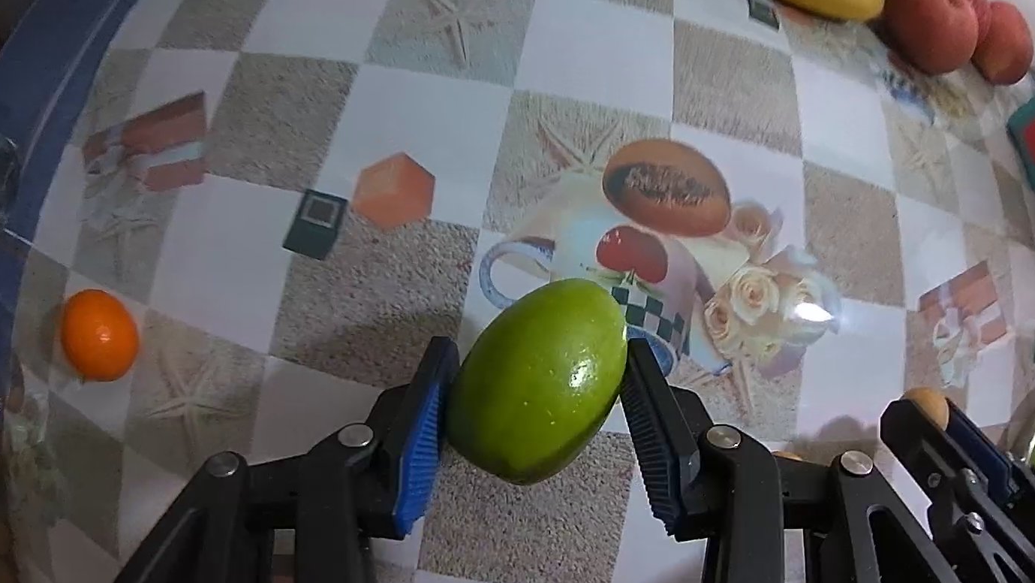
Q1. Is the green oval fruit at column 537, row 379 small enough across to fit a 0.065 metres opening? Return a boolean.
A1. true

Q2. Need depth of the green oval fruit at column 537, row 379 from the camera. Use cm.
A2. about 9.3 centimetres

